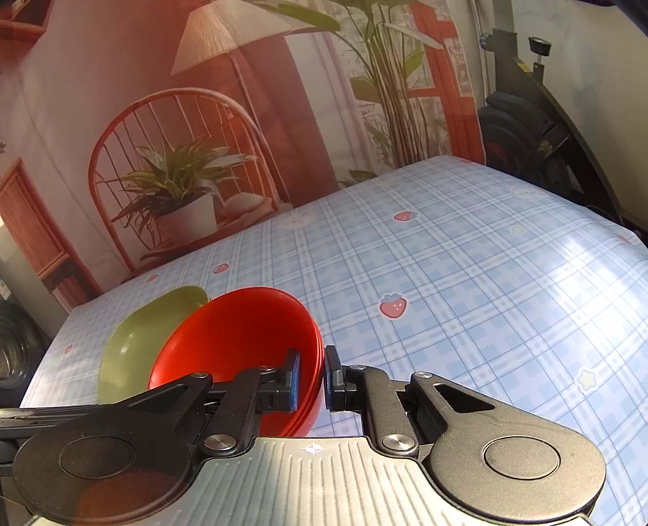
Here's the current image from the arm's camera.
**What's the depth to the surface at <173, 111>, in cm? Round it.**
The depth is 49 cm.

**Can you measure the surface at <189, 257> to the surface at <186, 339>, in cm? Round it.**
The distance is about 39 cm.

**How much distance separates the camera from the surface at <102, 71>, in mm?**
About 397 mm.

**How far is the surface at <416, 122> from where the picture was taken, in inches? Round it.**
Around 23 in.

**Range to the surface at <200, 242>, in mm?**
The camera is 664 mm from the surface at <200, 242>.

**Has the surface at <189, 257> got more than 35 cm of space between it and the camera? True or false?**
True.

